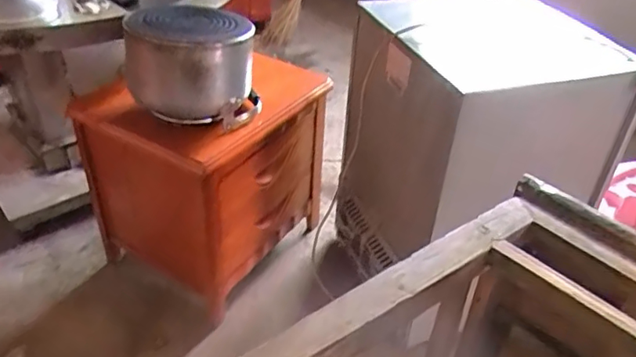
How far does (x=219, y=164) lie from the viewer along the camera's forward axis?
1177mm

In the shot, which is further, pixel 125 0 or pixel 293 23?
pixel 293 23

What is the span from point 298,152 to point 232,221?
26.6cm

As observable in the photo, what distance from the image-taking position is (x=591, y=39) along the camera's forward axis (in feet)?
3.651

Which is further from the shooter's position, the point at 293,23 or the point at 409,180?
the point at 293,23

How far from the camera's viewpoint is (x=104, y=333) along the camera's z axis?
1331 mm

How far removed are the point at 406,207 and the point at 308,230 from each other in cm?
32.7

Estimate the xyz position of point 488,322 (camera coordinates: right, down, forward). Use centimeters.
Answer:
(27.9, 23.6, 91.1)

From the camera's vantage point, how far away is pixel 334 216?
159.5 centimetres

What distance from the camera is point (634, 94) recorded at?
0.978 meters

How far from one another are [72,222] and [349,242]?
75.2cm

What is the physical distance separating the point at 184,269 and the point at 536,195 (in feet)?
2.829

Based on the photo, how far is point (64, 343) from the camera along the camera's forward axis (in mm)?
1301

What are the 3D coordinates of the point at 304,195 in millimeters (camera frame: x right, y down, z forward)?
(-37, 46, 1508)

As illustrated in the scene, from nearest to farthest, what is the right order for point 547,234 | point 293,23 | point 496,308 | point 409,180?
point 547,234, point 496,308, point 409,180, point 293,23

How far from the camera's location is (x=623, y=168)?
1.560m

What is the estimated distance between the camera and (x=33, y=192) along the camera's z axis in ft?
5.005

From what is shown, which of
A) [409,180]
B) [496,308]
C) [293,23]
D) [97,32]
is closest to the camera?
[496,308]

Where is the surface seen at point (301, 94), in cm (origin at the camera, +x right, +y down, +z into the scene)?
(-3.9, -19.5, 128.8)

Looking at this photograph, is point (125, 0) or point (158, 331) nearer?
point (125, 0)

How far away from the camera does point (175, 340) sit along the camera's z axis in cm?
133.1

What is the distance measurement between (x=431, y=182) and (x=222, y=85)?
1.620ft

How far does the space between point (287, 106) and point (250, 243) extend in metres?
0.331
